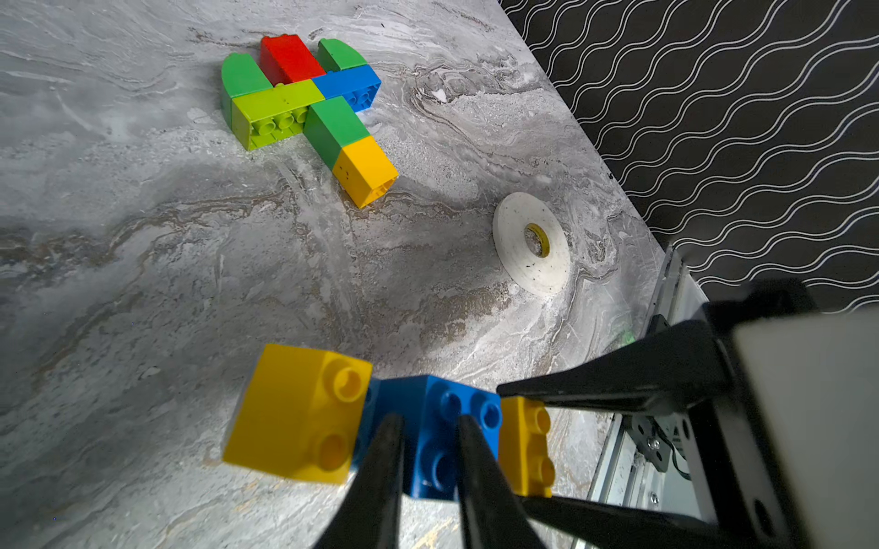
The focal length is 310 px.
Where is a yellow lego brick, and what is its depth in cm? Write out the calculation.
Pixel: (300, 406)
Opposite edges: (242, 399), (358, 426)
Apparent size = sqrt((358 - 242)^2 + (426 - 399)^2) = 119 px
Real size: about 3.6 cm
Depth = focal length * real size / apparent size = 310 * 3.6 / 119 = 9.4 cm
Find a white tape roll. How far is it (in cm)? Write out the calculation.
Pixel: (523, 214)
Opposite edges: (511, 194), (551, 294)
Apparent size = sqrt((551 - 511)^2 + (294 - 194)^2) = 108 px
Real size: about 11.9 cm
Depth = focal length * real size / apparent size = 310 * 11.9 / 108 = 34.2 cm
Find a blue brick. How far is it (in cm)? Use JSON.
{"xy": [355, 83], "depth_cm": 26.6}
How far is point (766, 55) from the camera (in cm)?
41.6
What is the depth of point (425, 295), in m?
0.27
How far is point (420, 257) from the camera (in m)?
0.28
